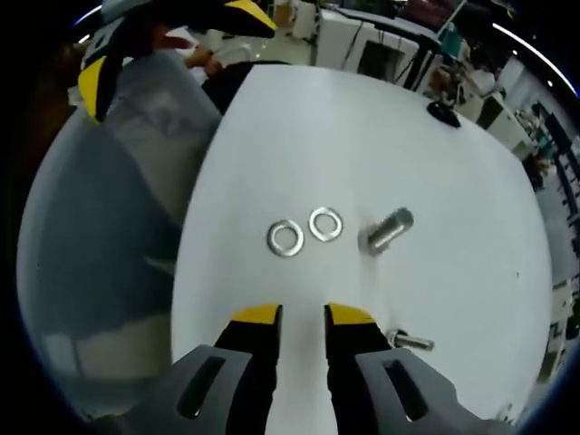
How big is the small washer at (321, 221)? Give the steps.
Real span: about 3.5 cm
Edge pixels: (312, 212), (337, 236)
Apparent span = sqrt((337 - 312)^2 + (236 - 212)^2) = 35 px
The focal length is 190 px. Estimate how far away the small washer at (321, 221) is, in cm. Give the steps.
Distance = focal length * real span / apparent span = 190 * 3.5 / 35 = 19.0 cm
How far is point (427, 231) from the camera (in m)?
0.197
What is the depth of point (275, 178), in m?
0.211
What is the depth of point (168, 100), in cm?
18.5
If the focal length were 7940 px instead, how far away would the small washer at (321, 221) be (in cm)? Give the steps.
Distance = focal length * real span / apparent span = 7940 * 3.5 / 35 = 794.0 cm
